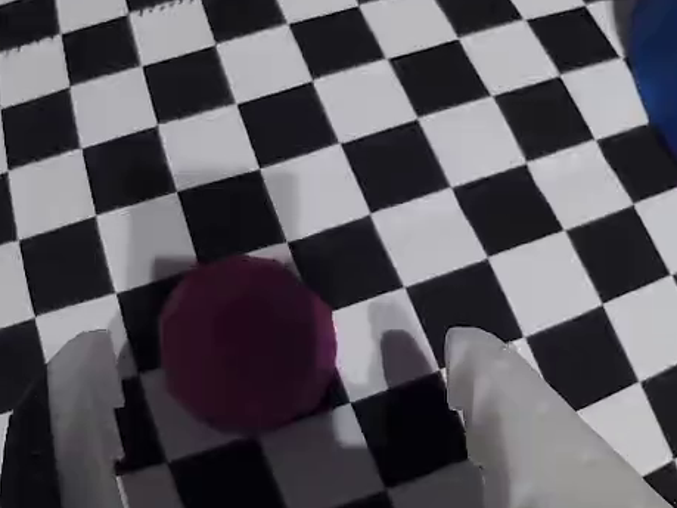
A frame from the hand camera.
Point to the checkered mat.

[334, 89]

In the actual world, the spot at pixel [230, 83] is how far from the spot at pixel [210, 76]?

0.6 centimetres

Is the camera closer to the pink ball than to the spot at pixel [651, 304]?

yes

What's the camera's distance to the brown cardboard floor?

no brown cardboard floor visible

